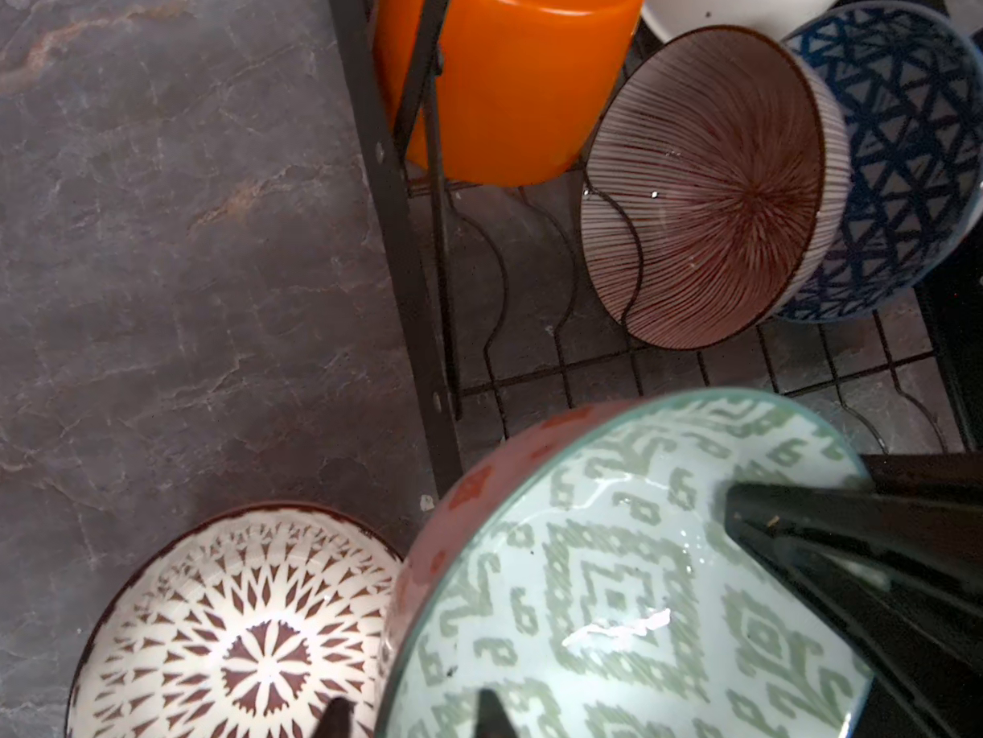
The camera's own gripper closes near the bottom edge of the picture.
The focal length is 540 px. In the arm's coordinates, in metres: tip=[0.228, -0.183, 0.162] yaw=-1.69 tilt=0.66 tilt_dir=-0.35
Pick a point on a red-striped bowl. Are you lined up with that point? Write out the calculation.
Red-striped bowl: at (716, 170)
Spot straight below the gripper: (367, 624)
Offset right in the picture: about 0.158 m
Offset up in the picture: about 0.177 m
Picture right, in the arm's axes = (cos(yaw), sin(yaw)) = (cos(-1.69), sin(-1.69)) = (-0.119, -0.993)
Picture up, in the arm's axes = (-sin(yaw), cos(yaw)) = (0.993, -0.119)
Move = offset right * picture right + offset up * picture up = 0.158 * (-0.119, -0.993) + 0.177 * (0.993, -0.119) = (0.157, -0.178) m
Target = tip + move = (0.228, -0.183) + (0.157, -0.178) = (0.385, -0.361) m
Length of the move = sqrt(0.157^2 + (-0.178)^2) = 0.237 m
Lined up (within 0.02 m)? 0.237 >= 0.02, so no
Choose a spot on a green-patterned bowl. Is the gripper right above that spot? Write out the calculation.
Green-patterned bowl: at (678, 690)
Spot straight below the gripper: (367, 624)
Offset right in the picture: about 0.082 m
Offset up in the picture: about -0.011 m
Picture right, in the arm's axes = (cos(yaw), sin(yaw)) = (cos(-1.69), sin(-1.69)) = (-0.119, -0.993)
Picture up, in the arm's axes = (-sin(yaw), cos(yaw)) = (0.993, -0.119)
Move = offset right * picture right + offset up * picture up = 0.082 * (-0.119, -0.993) + (-0.011) * (0.993, -0.119) = (-0.021, -0.080) m
Target = tip + move = (0.228, -0.183) + (-0.021, -0.080) = (0.207, -0.263) m
Length of the move = sqrt((-0.021)^2 + (-0.080)^2) = 0.083 m
Lined up (within 0.02 m)? 0.083 >= 0.02, so no
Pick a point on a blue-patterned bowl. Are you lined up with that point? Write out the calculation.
Blue-patterned bowl: at (903, 72)
Spot straight below the gripper: (367, 624)
Offset right in the picture: about 0.221 m
Offset up in the picture: about 0.203 m
Picture right, in the arm's axes = (cos(yaw), sin(yaw)) = (cos(-1.69), sin(-1.69)) = (-0.119, -0.993)
Picture up, in the arm's axes = (-sin(yaw), cos(yaw)) = (0.993, -0.119)
Move = offset right * picture right + offset up * picture up = 0.221 * (-0.119, -0.993) + 0.203 * (0.993, -0.119) = (0.175, -0.244) m
Target = tip + move = (0.228, -0.183) + (0.175, -0.244) = (0.403, -0.427) m
Length of the move = sqrt(0.175^2 + (-0.244)^2) = 0.300 m
Lined up (within 0.02 m)? 0.300 >= 0.02, so no
